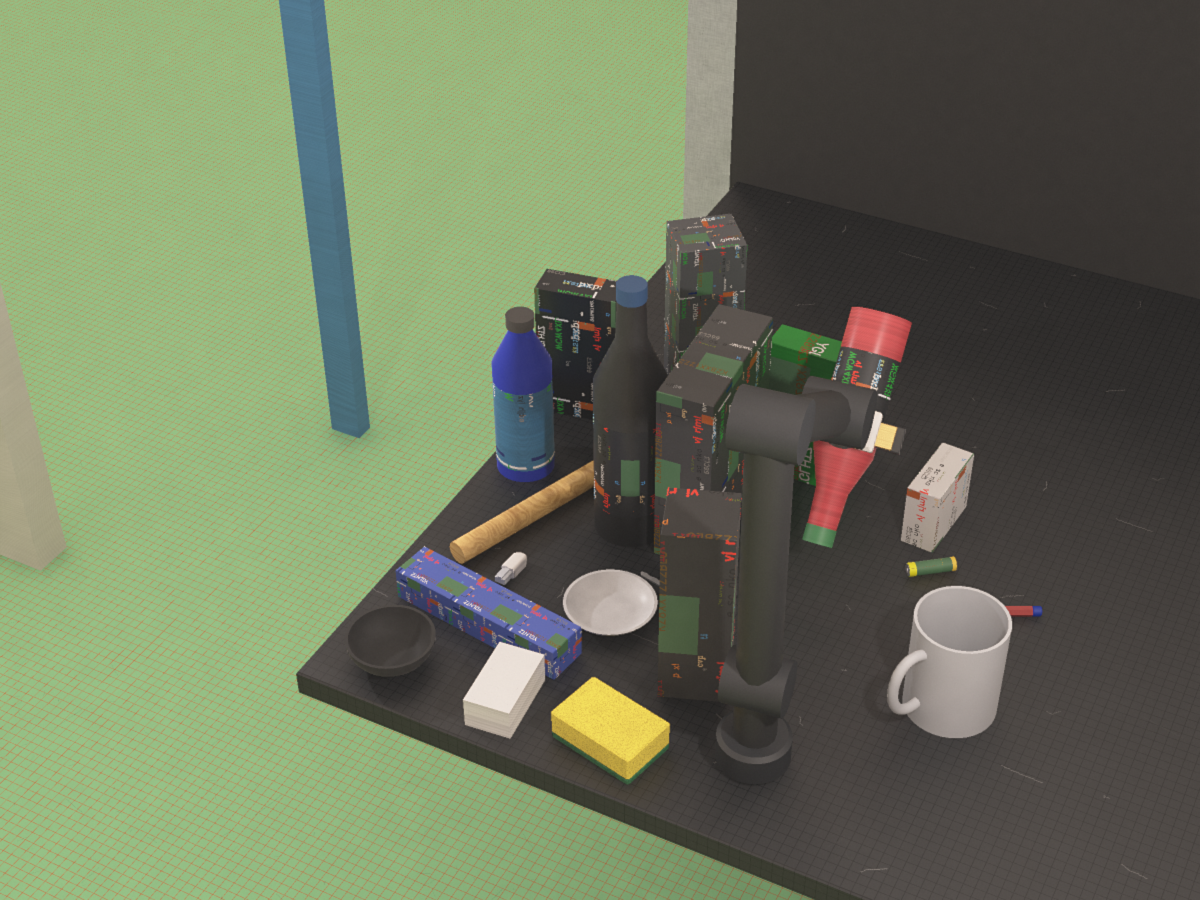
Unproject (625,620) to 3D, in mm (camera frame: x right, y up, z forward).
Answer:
(25, -168, 1831)

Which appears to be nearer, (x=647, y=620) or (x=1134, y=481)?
(x=647, y=620)

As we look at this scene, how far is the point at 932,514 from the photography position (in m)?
1.881

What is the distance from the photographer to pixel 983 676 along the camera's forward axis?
5.466 feet

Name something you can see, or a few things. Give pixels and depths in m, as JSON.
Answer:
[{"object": "bottle", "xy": [626, 424], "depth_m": 1.820}]

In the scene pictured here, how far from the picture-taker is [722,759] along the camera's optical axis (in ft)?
5.477

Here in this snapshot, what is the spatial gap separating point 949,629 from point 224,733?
1.449 m

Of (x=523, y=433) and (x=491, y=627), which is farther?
(x=523, y=433)

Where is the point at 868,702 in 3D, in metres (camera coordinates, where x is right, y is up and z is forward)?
(0.253, -0.238, 1.748)

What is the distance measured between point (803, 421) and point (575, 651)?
18.57 inches

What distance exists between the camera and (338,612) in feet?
10.007

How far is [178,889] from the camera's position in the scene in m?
2.615

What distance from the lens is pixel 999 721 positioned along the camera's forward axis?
5.670ft

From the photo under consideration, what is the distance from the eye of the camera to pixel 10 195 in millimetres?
4087

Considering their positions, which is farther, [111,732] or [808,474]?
[111,732]

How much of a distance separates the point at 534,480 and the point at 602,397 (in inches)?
8.67

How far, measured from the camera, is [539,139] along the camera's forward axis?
426.4 cm

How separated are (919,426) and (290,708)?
4.070 feet
